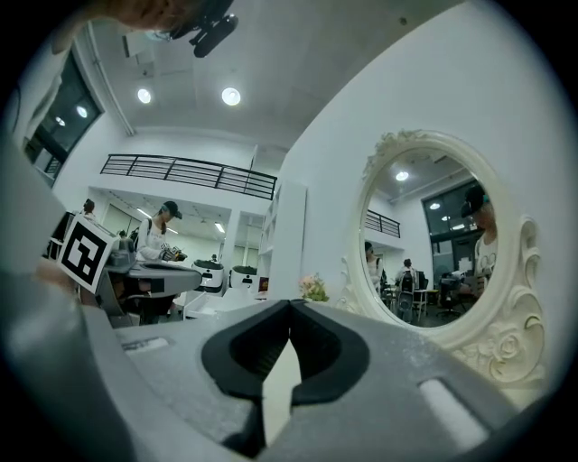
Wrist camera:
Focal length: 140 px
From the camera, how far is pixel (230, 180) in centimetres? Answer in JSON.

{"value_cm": 331}

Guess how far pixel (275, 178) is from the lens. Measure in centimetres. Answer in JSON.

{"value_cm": 364}

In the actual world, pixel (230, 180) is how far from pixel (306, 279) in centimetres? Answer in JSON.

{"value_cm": 353}

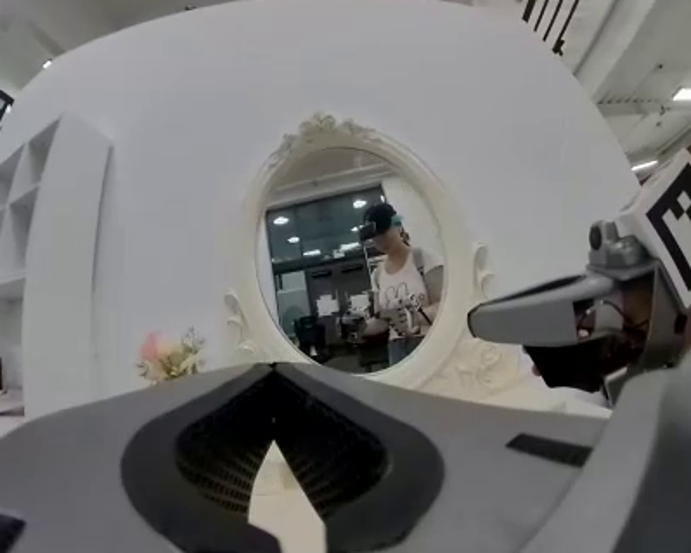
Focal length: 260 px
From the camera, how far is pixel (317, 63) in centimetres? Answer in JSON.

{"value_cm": 72}

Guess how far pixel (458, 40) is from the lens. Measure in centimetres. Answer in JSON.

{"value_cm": 72}

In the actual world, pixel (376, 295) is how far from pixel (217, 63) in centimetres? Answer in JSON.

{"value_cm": 107}

